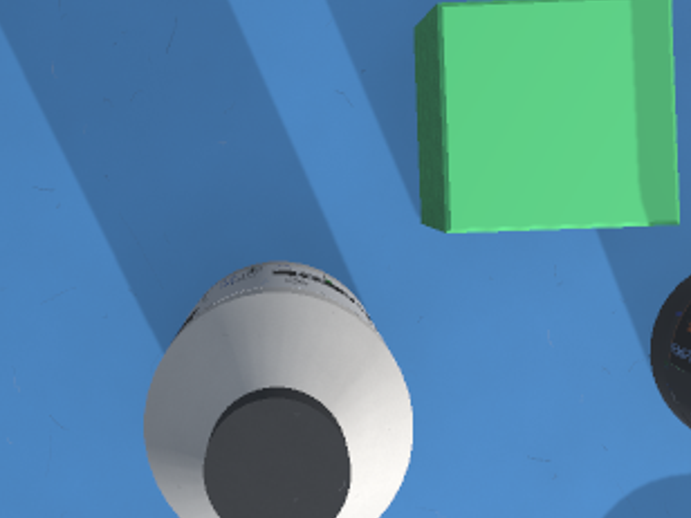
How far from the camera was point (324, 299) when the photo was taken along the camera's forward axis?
0.300 meters

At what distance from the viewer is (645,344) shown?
0.402 meters

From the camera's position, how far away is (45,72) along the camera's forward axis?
38.6cm

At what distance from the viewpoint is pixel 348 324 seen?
11.54 inches

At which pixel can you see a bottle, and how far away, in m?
(279,415), 0.253 m

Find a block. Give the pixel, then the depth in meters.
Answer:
(546, 113), 0.333 meters

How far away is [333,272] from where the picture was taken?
396 millimetres

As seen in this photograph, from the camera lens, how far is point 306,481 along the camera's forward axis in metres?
0.254

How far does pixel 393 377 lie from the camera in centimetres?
29.4
